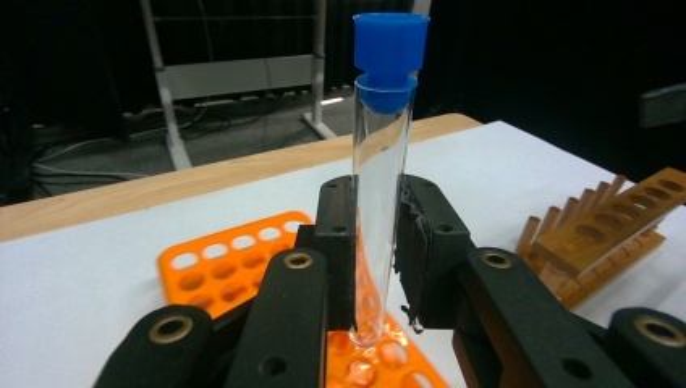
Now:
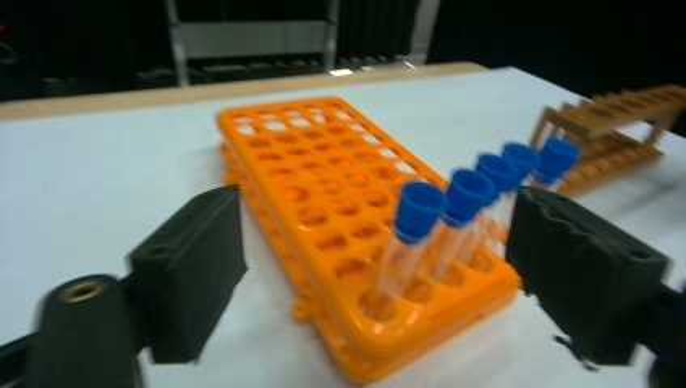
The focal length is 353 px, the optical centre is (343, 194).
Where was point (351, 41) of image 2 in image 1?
[341, 69]
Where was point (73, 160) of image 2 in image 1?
out of view
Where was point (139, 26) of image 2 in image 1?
[127, 69]
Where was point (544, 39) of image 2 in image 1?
[531, 72]
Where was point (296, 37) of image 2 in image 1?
[284, 73]
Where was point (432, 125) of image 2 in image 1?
hidden
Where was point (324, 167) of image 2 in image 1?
hidden
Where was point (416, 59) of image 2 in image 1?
hidden
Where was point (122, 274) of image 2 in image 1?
out of view
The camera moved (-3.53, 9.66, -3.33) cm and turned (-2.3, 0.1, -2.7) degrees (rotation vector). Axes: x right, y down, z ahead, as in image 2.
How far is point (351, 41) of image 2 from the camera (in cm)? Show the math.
Same point in image 1: (341, 69)
Lens distortion: small
Without the rotation = (341, 69) rotated by (2.3, -0.1, 2.7) degrees = (347, 53)
Parallax in y = 53 - 41 = 12 px
Pixels from centre = 53 - 194 = -141 px
Depth = (focal length * move down - pixels from centre * move ahead) / parallax = (353 * 9.66 - (-141) * (-3.33)) / 12 = (3409.98 - 469.53) / 12 = 2940.45 / 12 = 245.0 cm
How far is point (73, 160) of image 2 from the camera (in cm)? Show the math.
Same point in image 1: out of view, so can't triangulate
Depth by eye ~ 30.0 cm
